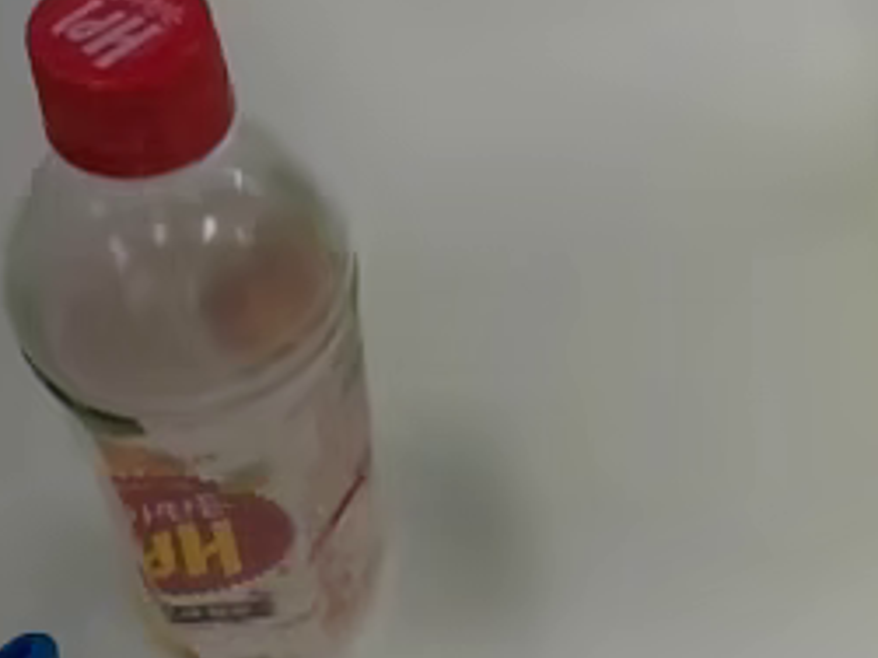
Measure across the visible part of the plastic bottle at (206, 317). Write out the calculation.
True size ≈ 6.1 cm
Edge pixels: (54, 394), (348, 247)
Size in the image = √((348 - 54)² + (394 - 247)²) = 329 px
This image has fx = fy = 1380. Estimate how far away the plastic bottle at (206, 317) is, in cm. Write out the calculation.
Distance from the camera = focal length × true size / size in the image = 1380 × 6.1 / 329 = 25.6 cm
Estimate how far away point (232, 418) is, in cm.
26.2
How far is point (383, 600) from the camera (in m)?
0.388
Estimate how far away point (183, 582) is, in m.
0.319
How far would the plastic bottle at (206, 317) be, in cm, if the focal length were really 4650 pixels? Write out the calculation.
Distance from the camera = focal length × true size / size in the image = 4650 × 6.1 / 329 = 86.2 cm
